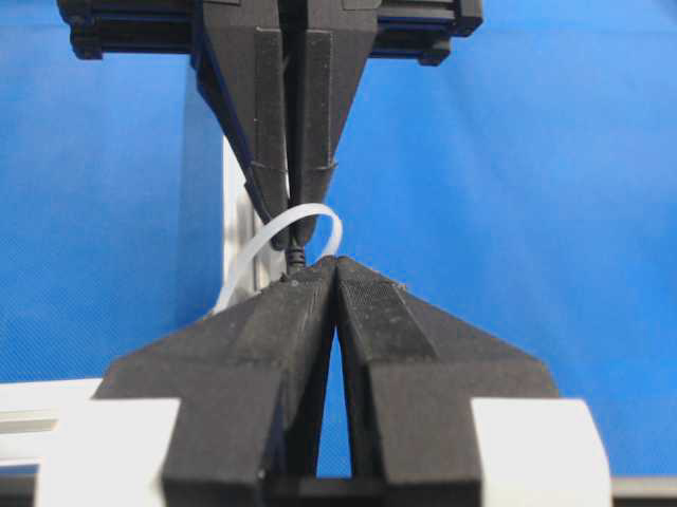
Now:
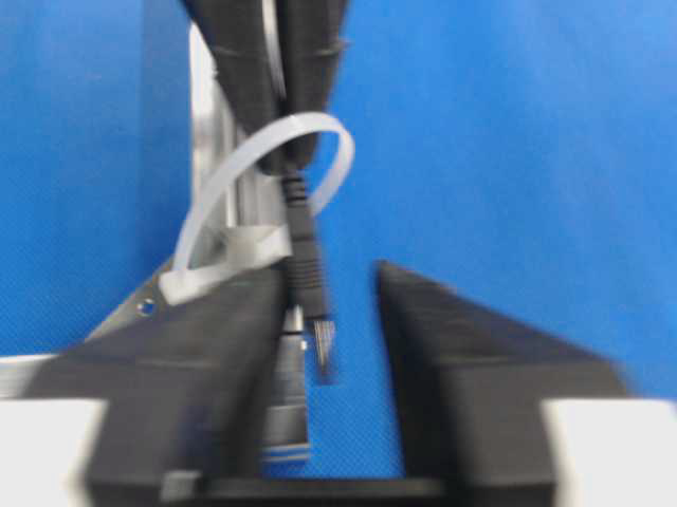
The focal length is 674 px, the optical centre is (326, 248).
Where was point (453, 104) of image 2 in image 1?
[415, 217]
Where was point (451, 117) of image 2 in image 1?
[414, 226]
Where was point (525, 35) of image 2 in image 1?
[468, 170]
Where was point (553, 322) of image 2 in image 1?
hidden
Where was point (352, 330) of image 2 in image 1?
[341, 377]
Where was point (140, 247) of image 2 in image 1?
[178, 316]
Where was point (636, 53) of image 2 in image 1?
[552, 183]
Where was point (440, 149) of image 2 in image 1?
[406, 249]
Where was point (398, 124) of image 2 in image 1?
[374, 230]
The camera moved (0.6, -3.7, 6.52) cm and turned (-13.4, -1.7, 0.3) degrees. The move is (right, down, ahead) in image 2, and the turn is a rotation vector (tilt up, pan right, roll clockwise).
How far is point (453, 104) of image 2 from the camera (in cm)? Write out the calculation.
Same point in image 1: (415, 217)
Lens distortion: small
Corrected for the turn = (415, 217) rotated by (13.4, 1.7, -0.3) degrees = (439, 53)
Shift in y = 53 - 104 = -51 px
Pixels from centre = 53 - 248 = -195 px
Depth = (focal length · move down - pixels from centre · move ahead) / shift = (674 · (-3.7) - (-195) · 6.52) / (-51) = (-2493.8 - (-1271.4)) / (-51) = -1222.4 / (-51) = 24.0 cm
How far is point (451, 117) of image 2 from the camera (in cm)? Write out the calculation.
Same point in image 1: (414, 226)
Lens distortion: small
Corrected for the turn = (414, 226) rotated by (13.4, 1.7, -0.3) degrees = (438, 63)
Shift in y = 63 - 117 = -54 px
Pixels from centre = 63 - 248 = -185 px
Depth = (focal length · move down - pixels from centre · move ahead) / shift = (674 · (-3.7) - (-185) · 6.52) / (-54) = (-2493.8 - (-1206.2)) / (-54) = -1287.6 / (-54) = 23.8 cm
